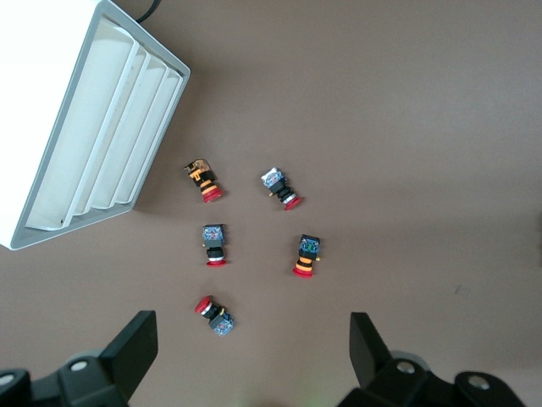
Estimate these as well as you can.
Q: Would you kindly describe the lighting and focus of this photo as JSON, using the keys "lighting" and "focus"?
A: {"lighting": "bright on the left side, with soft shadows", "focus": "mostly sharp"}
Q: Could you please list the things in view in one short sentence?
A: There are five small parts with red ends, a white bin with a grey rim, a bit of dark cable, and two black gripper fingers on a plain brownish surface.
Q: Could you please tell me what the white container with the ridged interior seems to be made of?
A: It seems to be made of smooth plastic.
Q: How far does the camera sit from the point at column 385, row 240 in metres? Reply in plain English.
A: 0.621 m or so.
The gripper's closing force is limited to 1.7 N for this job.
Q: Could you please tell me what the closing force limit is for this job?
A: 1.7 N
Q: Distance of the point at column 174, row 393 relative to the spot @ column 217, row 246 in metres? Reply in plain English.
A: Close to 0.349 m.
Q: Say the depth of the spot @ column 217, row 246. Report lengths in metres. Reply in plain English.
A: I'd estimate 0.609 m.
